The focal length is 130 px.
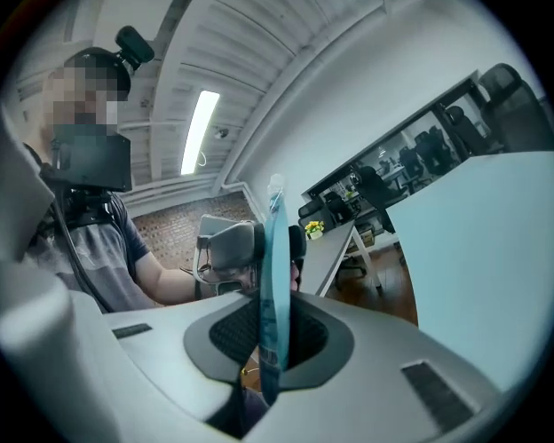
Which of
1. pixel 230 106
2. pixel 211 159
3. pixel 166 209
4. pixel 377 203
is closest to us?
pixel 377 203

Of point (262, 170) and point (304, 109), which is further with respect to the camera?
point (262, 170)

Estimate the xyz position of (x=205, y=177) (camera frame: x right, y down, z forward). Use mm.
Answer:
(-1307, -794, 2204)

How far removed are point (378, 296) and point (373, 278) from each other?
0.19 meters

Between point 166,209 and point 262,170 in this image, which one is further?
point 262,170

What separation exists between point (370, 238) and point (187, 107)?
124.13 inches

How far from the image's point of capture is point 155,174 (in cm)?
150.3

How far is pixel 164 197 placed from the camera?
1.97m

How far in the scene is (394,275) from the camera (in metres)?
1.05

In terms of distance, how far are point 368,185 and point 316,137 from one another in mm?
1071

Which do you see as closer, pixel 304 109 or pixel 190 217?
pixel 304 109

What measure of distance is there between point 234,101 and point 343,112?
155.3cm

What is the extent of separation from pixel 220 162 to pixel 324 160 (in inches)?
81.21

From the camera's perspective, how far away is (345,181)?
6.751 feet

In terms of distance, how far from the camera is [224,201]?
9.210 feet

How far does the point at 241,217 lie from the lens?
293.7cm

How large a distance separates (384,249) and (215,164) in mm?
3369

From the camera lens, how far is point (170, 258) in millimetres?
1736

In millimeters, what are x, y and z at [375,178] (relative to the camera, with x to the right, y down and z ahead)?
(1190, -507, 1354)

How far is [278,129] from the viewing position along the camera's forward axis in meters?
2.10

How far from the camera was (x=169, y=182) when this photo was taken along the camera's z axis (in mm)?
1706

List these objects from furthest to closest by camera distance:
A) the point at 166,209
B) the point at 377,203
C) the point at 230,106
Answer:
the point at 166,209 → the point at 230,106 → the point at 377,203

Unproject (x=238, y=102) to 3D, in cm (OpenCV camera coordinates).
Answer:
(-57.0, -176.8, 154.4)
